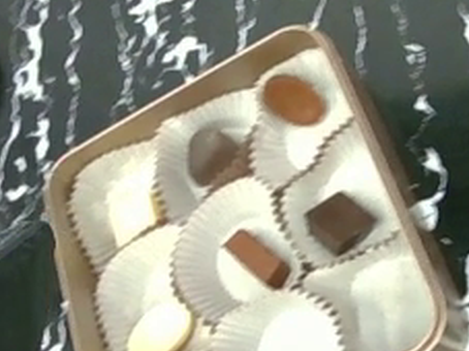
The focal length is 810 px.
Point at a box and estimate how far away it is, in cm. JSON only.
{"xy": [436, 316], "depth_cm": 35.3}
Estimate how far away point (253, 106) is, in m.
0.464
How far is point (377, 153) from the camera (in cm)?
40.5
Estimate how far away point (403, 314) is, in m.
0.388
